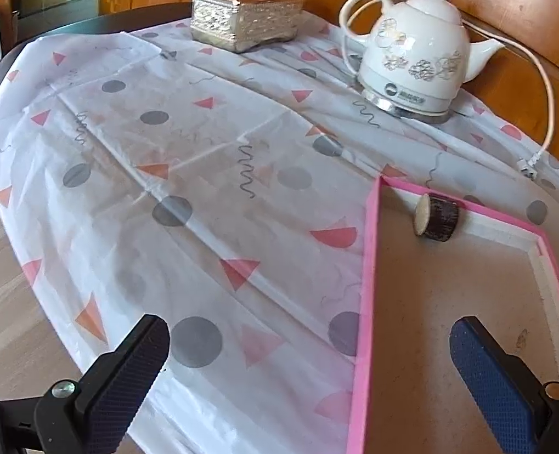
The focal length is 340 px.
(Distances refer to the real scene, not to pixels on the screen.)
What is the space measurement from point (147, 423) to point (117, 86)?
37.4 cm

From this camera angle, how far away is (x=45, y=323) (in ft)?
0.629

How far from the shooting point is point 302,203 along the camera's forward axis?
0.272 meters

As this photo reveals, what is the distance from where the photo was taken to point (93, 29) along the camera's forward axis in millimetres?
511

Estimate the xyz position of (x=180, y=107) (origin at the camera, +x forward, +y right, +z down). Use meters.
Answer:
(0.346, -0.111, -0.130)

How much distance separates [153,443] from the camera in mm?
155

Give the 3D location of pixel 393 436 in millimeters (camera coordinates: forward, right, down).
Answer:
(154, 60, 117)

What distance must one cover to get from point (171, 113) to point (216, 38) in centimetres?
22.7

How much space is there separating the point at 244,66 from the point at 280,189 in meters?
0.254

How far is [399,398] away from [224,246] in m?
0.149

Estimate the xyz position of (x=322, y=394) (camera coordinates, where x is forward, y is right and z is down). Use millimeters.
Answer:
(169, 22, 93)

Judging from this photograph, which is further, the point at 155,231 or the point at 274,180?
the point at 274,180

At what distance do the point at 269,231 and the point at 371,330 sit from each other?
10.8cm

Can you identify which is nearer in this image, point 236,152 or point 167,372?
point 167,372

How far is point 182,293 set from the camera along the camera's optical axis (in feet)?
0.652

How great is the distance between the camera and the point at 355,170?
1.026 ft

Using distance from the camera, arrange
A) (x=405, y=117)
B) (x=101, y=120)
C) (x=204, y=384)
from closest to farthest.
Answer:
(x=204, y=384), (x=101, y=120), (x=405, y=117)

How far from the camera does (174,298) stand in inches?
7.69

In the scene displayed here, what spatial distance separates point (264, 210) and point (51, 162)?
0.206m

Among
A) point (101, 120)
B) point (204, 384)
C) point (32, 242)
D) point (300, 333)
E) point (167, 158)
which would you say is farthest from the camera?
point (101, 120)

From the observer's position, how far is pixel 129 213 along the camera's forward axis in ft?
0.759

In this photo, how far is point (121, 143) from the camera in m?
0.285

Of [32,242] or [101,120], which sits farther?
[101,120]
